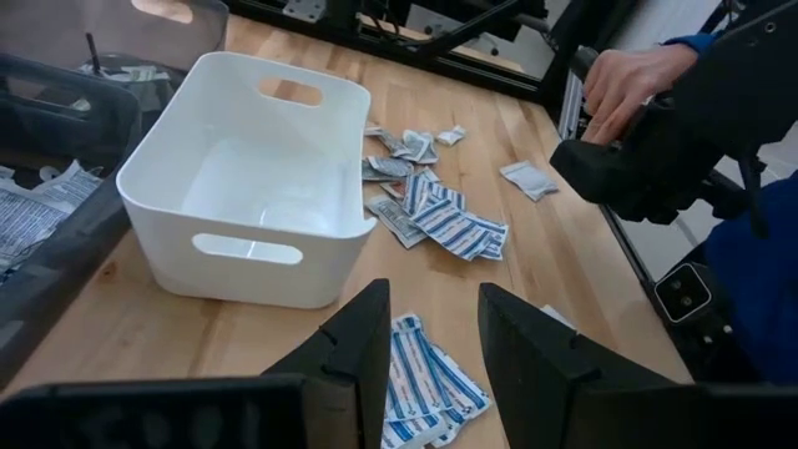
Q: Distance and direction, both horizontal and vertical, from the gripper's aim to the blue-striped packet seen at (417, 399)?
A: Left by 0.2 centimeters, down by 12.6 centimeters.
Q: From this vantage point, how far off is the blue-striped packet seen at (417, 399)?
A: 24.5 centimeters.
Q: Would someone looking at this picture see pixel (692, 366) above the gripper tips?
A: No.
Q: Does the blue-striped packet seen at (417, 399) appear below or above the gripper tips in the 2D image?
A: Below.
